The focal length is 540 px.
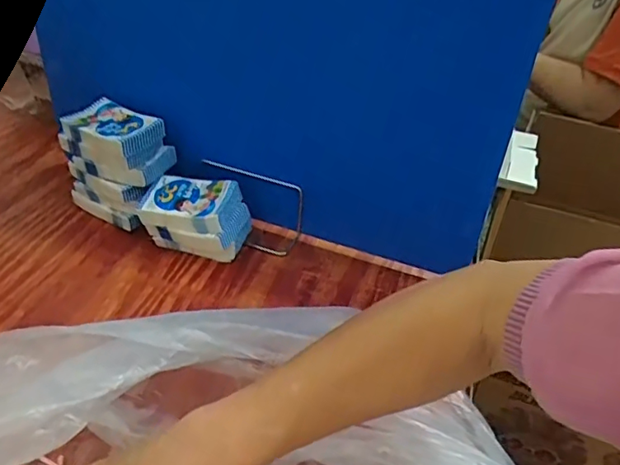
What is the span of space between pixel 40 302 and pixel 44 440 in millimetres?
278

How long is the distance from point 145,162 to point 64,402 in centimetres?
38.0

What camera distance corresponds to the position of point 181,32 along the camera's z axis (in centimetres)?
60.2

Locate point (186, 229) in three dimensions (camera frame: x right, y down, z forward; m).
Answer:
(-0.145, -0.003, 0.640)

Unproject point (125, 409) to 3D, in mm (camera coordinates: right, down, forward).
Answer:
(-157, 150, 461)

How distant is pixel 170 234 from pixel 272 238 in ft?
0.43

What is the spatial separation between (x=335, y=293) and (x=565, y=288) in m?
0.35

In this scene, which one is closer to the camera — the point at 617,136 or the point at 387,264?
the point at 387,264

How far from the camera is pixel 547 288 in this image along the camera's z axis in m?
0.30

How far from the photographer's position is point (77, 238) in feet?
2.27

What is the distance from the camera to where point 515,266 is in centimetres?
36.1

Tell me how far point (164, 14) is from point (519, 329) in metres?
0.49

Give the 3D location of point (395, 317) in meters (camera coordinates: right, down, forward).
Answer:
(0.056, 0.056, 0.355)

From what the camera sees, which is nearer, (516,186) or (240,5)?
(240,5)

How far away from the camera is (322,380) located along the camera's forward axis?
344mm

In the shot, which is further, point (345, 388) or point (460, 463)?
point (460, 463)

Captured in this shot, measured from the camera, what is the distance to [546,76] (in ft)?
3.40

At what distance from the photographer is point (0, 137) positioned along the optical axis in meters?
0.88

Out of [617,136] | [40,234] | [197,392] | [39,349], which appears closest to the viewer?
[39,349]

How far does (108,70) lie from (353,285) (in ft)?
1.32

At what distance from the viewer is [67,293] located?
0.61 meters

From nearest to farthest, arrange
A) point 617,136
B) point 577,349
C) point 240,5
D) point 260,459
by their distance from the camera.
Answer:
1. point 577,349
2. point 260,459
3. point 240,5
4. point 617,136

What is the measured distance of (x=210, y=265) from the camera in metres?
0.66
